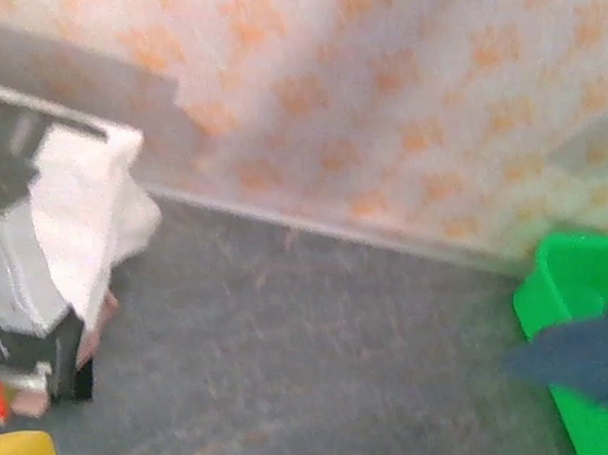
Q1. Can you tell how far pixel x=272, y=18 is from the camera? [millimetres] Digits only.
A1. 490

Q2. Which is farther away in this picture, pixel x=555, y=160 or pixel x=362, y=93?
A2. pixel x=555, y=160

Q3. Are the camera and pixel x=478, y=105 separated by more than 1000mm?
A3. nope

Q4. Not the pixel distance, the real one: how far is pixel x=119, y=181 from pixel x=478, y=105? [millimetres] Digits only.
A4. 358

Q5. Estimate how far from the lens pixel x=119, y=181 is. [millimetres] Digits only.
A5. 483

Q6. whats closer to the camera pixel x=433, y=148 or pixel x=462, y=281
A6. pixel x=433, y=148

